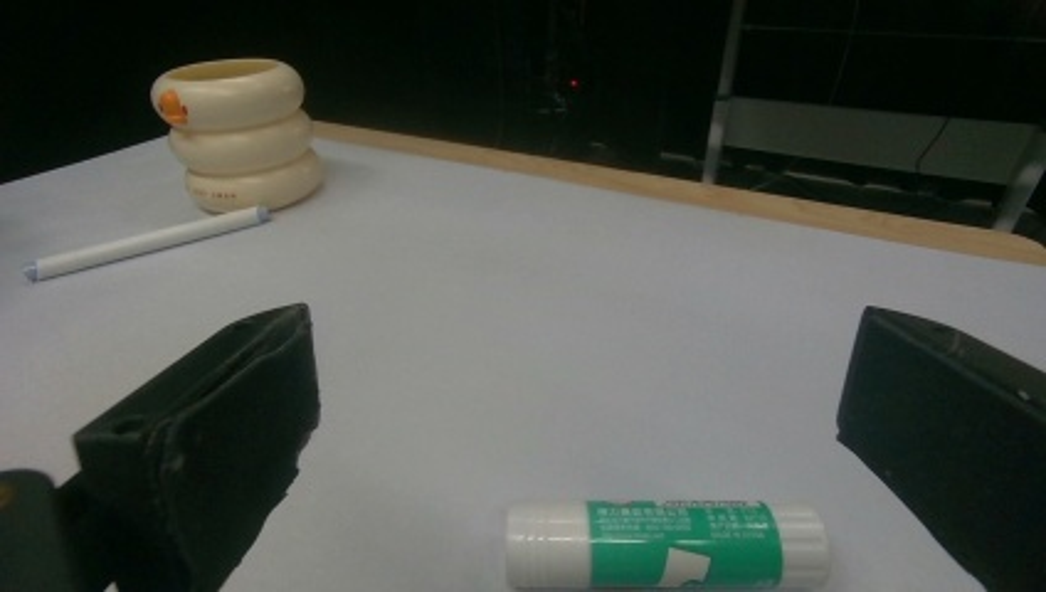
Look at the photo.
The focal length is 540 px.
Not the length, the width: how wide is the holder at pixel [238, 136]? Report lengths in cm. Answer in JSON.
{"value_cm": 9.8}
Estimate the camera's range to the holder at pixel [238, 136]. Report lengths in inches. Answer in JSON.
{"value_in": 14.9}
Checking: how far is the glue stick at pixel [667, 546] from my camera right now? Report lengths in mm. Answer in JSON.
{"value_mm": 159}
